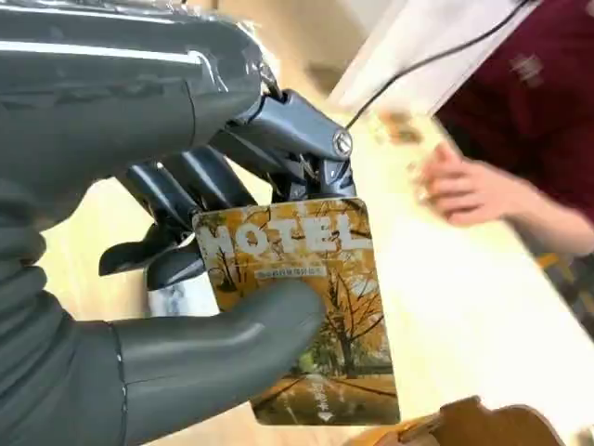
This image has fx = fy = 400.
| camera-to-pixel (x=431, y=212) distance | 50.0 cm |
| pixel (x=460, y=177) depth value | 47.7 cm |
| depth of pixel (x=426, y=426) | 19.8 cm |
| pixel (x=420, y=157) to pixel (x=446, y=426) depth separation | 39.1 cm |
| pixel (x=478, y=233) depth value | 52.4 cm |
